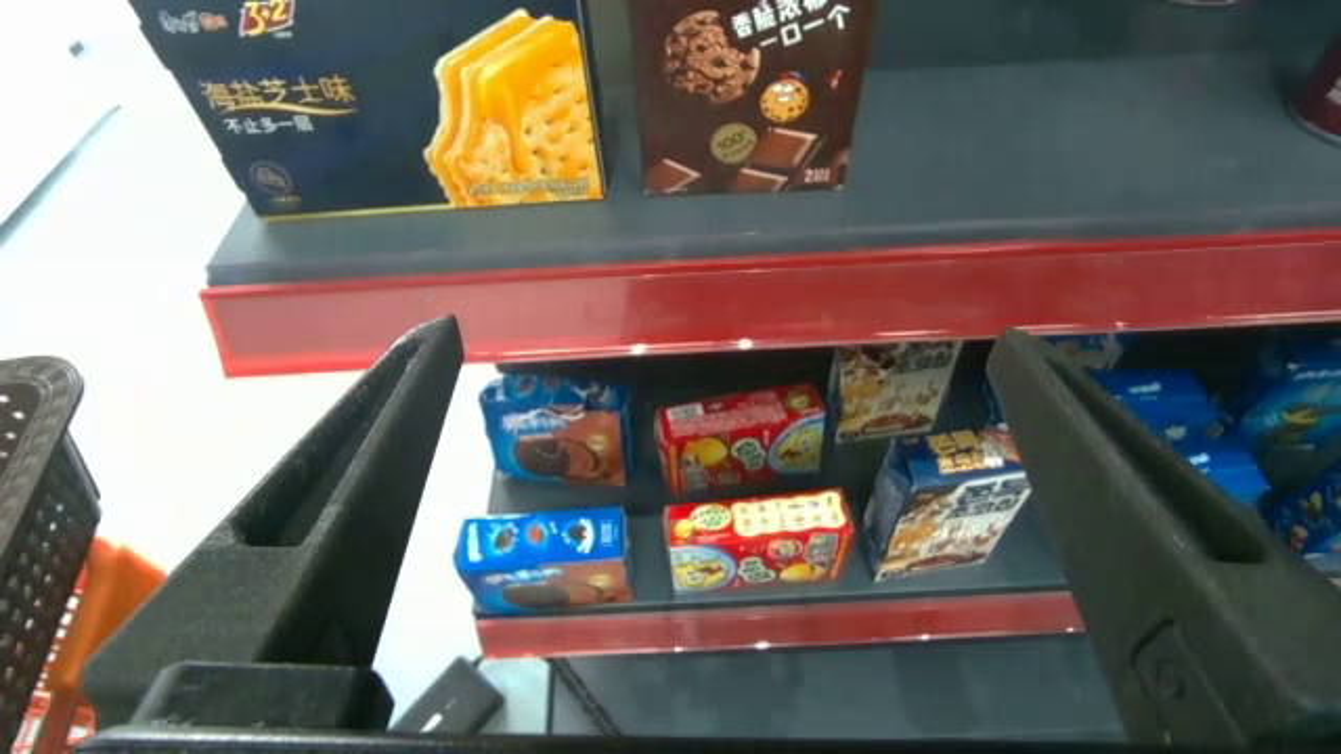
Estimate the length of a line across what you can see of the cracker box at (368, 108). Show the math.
True size ≈ 14.6 cm
Endpoints: (195, 108), (594, 108)
Apparent size = 594 - 195 = 399 px
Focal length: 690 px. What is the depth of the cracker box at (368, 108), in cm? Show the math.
Depth = focal length · true size / apparent size = 690 · 14.6 / 399 = 25.2 cm
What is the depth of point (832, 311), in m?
0.282
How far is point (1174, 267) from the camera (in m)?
0.278
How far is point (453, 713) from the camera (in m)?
0.954
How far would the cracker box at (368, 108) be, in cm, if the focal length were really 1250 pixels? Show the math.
Depth = focal length · true size / apparent size = 1250 · 14.6 / 399 = 45.7 cm
